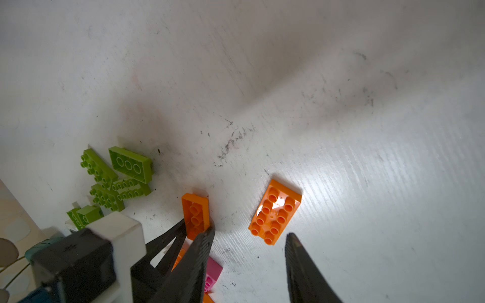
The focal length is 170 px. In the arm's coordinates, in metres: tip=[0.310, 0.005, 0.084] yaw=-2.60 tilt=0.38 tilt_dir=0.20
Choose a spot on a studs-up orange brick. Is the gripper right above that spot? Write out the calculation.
Studs-up orange brick: at (280, 203)
Where the gripper would land: (275, 179)
Gap right in the picture ≈ 0.008 m
Gap up in the picture ≈ -0.020 m
Picture right, in the arm's axes = (cos(yaw), sin(yaw)) = (cos(-2.60), sin(-2.60)) = (-0.857, -0.516)
Picture up, in the arm's axes = (-sin(yaw), cos(yaw)) = (0.516, -0.857)
Move = gap right * picture right + gap up * picture up = 0.008 * (-0.857, -0.516) + (-0.020) * (0.516, -0.857) = (-0.017, 0.013) m
Goal = tip + move = (0.310, 0.005) + (-0.017, 0.013) = (0.293, 0.018) m
Length of the move = sqrt((-0.017)^2 + 0.013^2) = 0.021 m
Lined up (within 0.02 m)? 0.021 >= 0.02, so no
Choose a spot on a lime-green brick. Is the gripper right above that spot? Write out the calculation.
Lime-green brick: at (130, 163)
Where the gripper would land: (275, 179)
Gap right in the picture ≈ -0.186 m
Gap up in the picture ≈ -0.011 m (as if seen from straight overhead; perspective puts the point's pixel above the landing spot)
Picture right, in the arm's axes = (cos(yaw), sin(yaw)) = (cos(-2.60), sin(-2.60)) = (-0.857, -0.516)
Picture up, in the arm's axes = (-sin(yaw), cos(yaw)) = (0.516, -0.857)
Move = gap right * picture right + gap up * picture up = -0.186 * (-0.857, -0.516) + (-0.011) * (0.516, -0.857) = (0.154, 0.105) m
Goal = tip + move = (0.310, 0.005) + (0.154, 0.105) = (0.464, 0.110) m
Length of the move = sqrt(0.154^2 + 0.105^2) = 0.186 m
Lined up (within 0.02 m)? 0.186 >= 0.02, so no
